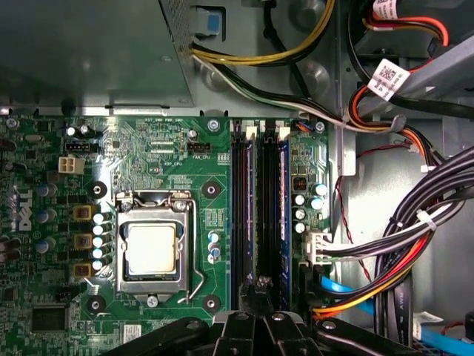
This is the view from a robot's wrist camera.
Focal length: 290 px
The green motherboard has a depth from the camera of 197mm.
The distance between the lens and the pale end clips is 177mm.
Measured point to point, the square silver processor socket near (152, 248) and the green motherboard near (149, 148) are 66mm apart.
The physical width of the square silver processor socket comes out to 31mm.
